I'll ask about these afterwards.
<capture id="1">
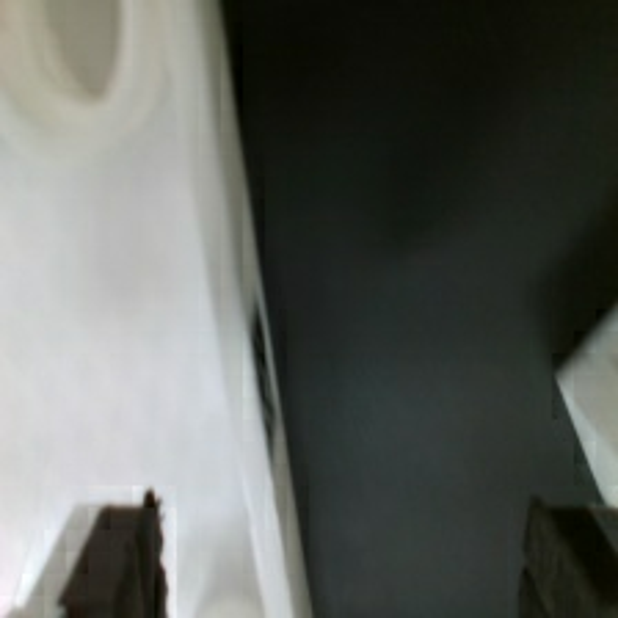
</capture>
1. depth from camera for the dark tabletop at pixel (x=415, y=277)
around 12.2 cm
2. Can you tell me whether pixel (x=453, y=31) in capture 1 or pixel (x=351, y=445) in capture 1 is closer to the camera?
pixel (x=453, y=31) in capture 1
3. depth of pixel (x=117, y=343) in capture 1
around 11.8 cm
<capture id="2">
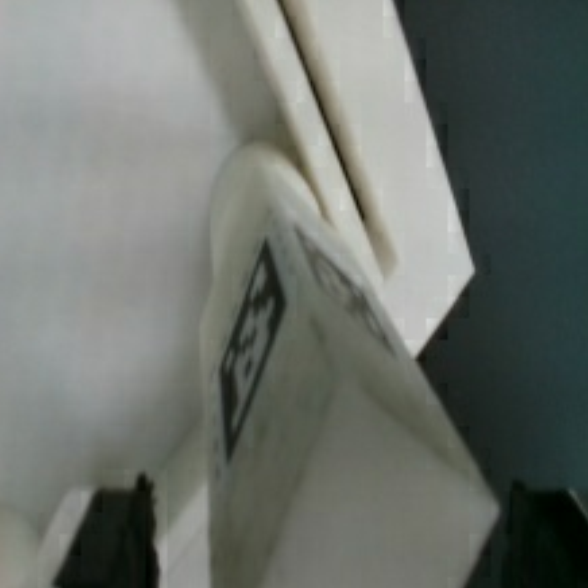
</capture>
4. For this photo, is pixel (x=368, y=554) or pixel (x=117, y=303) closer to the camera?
pixel (x=368, y=554)
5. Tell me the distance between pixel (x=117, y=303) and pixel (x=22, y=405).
around 3.5 cm
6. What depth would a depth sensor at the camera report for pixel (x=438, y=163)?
around 12.3 cm
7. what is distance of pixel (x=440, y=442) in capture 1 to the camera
around 13.2 cm
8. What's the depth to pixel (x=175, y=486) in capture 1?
around 12.8 cm
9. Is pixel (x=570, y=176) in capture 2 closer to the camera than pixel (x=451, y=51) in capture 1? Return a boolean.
false
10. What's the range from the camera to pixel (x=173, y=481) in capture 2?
around 14.0 cm
